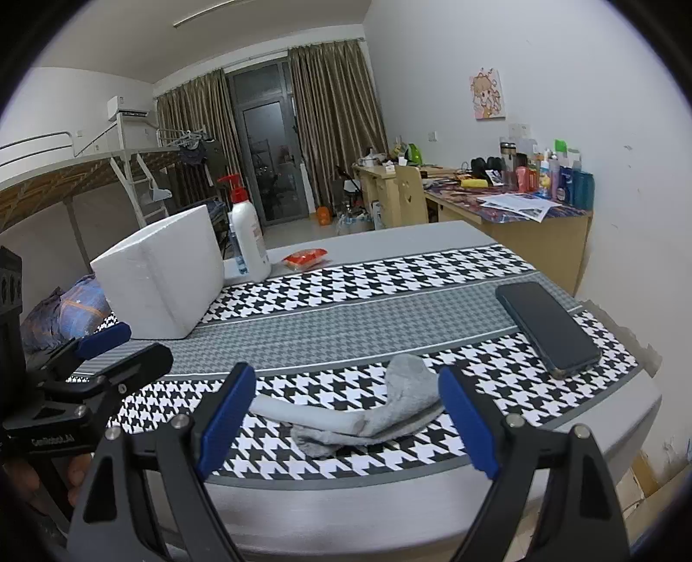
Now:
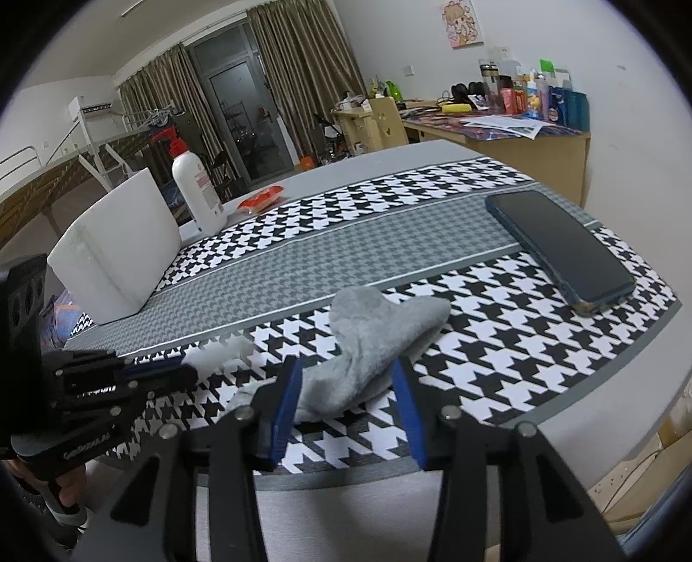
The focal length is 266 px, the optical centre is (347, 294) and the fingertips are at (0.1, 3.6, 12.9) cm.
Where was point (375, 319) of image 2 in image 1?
[415, 380]
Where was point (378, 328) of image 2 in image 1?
[416, 385]
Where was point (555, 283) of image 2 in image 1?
[540, 356]
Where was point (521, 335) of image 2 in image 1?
[513, 390]
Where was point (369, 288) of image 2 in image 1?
[414, 353]
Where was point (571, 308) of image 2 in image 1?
[549, 373]
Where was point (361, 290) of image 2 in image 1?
[411, 358]
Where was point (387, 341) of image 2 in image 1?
[420, 394]
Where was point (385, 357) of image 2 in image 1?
[415, 405]
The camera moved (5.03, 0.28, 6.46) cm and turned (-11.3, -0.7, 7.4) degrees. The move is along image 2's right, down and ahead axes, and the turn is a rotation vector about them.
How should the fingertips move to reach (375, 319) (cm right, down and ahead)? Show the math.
Match in image 1: (415, 380)
Lens distortion: too large to triangulate
Depth by eye ~ 14.3 cm
Right of the camera = (x - centre x) * depth / focal length = (375 - 347) * 14.3 / 266 = 1.5 cm
Down from the camera = (y - centre y) * depth / focal length = (319 - 294) * 14.3 / 266 = 1.3 cm
Offset = (right, down, depth) - fingertips = (1.5, 1.3, 14.3) - (0.1, 3.6, 12.9) = (1.4, -2.3, 1.4) cm
Between the fingers? no
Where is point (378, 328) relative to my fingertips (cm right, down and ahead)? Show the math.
Match in image 1: (416, 385)
Lens distortion: too large to triangulate
Depth by eye ~ 13.7 cm
Right of the camera = (x - centre x) * depth / focal length = (378 - 347) * 13.7 / 266 = 1.6 cm
Down from the camera = (y - centre y) * depth / focal length = (328 - 294) * 13.7 / 266 = 1.8 cm
Offset = (right, down, depth) - fingertips = (1.6, 1.8, 13.7) - (0.1, 3.6, 12.9) = (1.5, -1.8, 0.8) cm
Between the fingers? maybe
